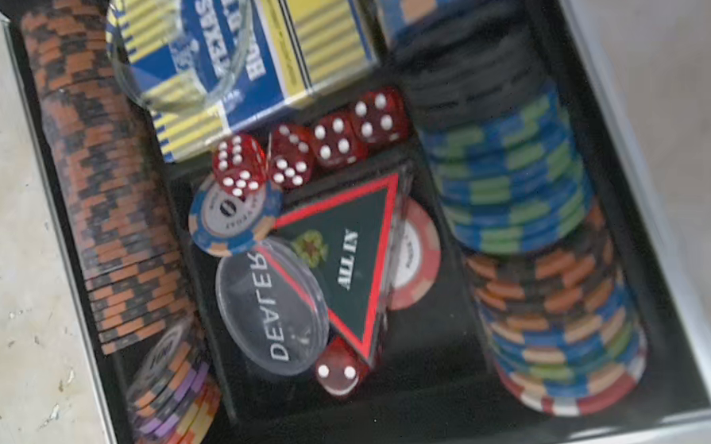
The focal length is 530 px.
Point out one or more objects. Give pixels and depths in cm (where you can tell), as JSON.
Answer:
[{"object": "silver tray red dice", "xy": [292, 160], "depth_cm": 18.6}, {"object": "clear dealer button", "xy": [273, 307]}]

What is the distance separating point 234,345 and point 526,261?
0.117 metres

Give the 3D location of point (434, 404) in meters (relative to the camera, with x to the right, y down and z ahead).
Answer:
(0.024, 0.054, 0.187)

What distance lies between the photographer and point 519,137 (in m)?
0.142

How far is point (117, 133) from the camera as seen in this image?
0.633 feet

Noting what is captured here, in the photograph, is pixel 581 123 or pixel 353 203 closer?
pixel 581 123

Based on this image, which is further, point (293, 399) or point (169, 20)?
point (293, 399)

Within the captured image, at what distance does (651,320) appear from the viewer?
0.151 metres

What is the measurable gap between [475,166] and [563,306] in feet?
0.126

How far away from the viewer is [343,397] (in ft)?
0.655

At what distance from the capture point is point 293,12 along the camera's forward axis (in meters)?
0.176

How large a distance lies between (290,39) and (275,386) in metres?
0.121

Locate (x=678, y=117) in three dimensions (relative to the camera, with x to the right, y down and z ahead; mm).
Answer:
(95, -30, 170)

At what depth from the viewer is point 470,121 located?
14.5 cm

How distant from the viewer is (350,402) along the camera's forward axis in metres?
0.202

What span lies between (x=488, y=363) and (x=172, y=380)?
0.360 ft

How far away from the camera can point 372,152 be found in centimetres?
18.6

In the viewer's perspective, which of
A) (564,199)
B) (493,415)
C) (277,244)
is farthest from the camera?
(277,244)
